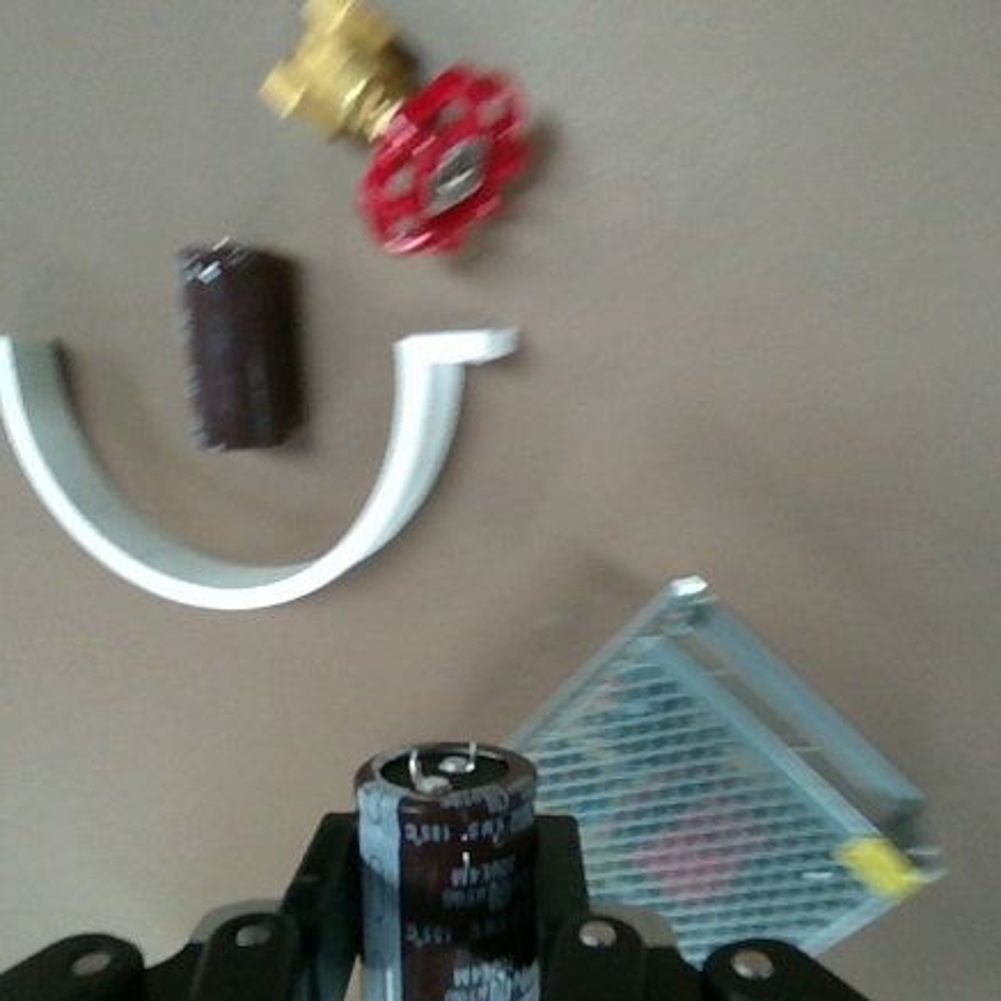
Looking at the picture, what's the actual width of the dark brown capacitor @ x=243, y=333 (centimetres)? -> 3.6 cm
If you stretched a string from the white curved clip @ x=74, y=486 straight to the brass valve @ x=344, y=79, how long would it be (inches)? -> 6.7 in
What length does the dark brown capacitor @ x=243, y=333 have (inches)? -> 2.4 in
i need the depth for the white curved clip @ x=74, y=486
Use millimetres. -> 316 mm
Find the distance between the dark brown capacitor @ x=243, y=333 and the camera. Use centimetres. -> 27.1 cm
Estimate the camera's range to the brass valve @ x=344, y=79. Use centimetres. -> 23.9 cm
